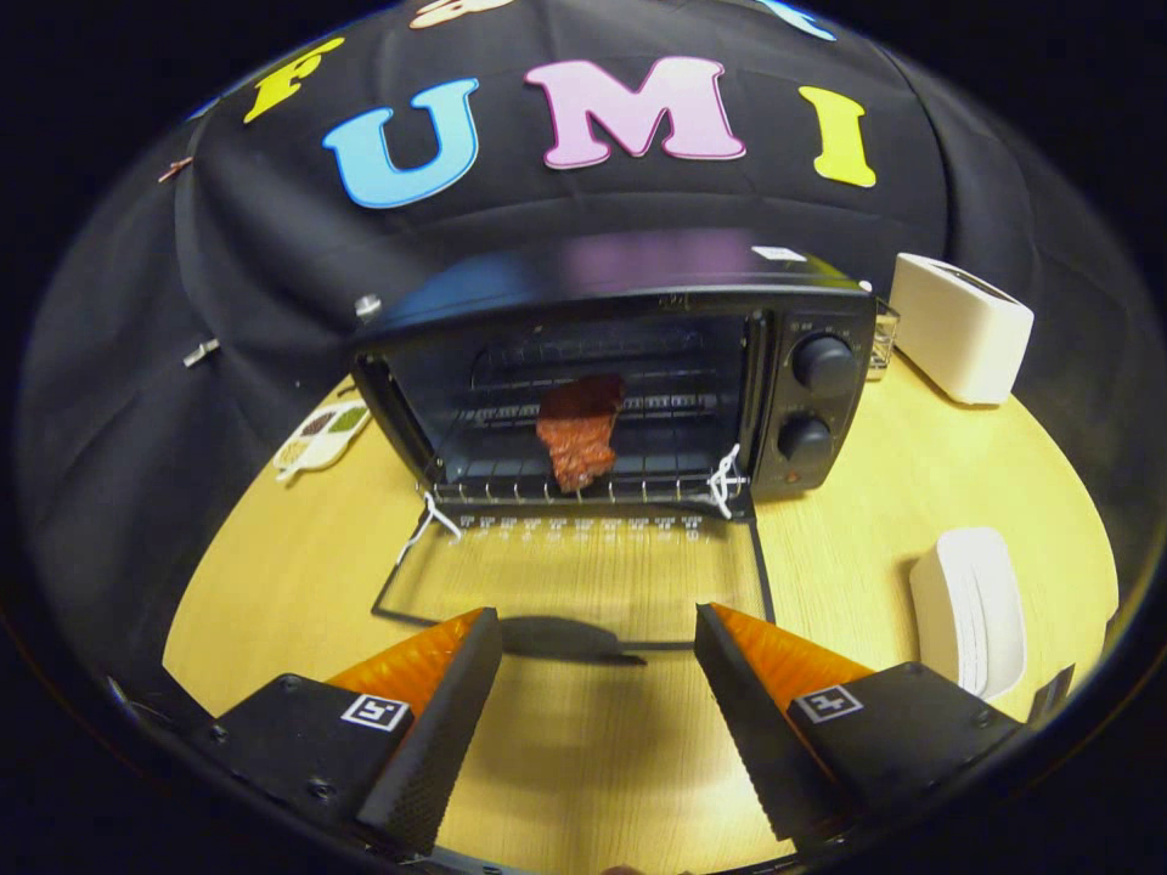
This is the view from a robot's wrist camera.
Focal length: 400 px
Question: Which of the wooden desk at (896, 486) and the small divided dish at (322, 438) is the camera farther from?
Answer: The small divided dish.

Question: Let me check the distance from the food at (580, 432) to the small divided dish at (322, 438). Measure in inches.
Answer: Approx. 16.7 inches.

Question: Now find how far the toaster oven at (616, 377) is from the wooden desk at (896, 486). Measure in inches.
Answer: Approx. 10.9 inches.

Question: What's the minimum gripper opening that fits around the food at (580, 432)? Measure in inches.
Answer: Approx. 2.1 inches.

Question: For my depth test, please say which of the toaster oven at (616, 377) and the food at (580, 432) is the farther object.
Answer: The toaster oven.

